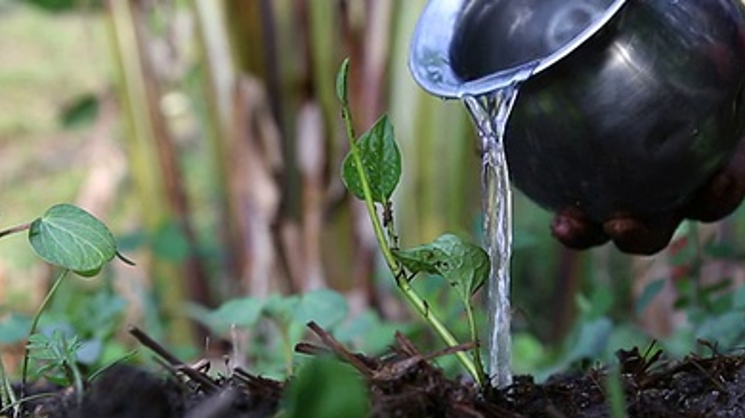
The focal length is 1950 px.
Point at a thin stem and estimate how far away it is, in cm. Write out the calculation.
Position in the image: (396, 264)
Endpoints: (342, 105), (478, 384)
Size in the image = √((478 - 342)² + (384 - 105)²) = 310 px
True size ≈ 14.8 cm
Depth = focal length × true size / size in the image = 1950 × 14.8 / 310 = 93.1 cm
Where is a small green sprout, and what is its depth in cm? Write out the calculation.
Position in the image: (405, 264)
Endpoints: (340, 69), (486, 378)
Size in the image = √((486 - 340)² + (378 - 69)²) = 342 px
True size ≈ 16.5 cm
Depth = focal length × true size / size in the image = 1950 × 16.5 / 342 = 94.1 cm
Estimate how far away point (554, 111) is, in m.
1.006
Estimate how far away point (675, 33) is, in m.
0.991
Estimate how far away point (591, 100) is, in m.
0.997
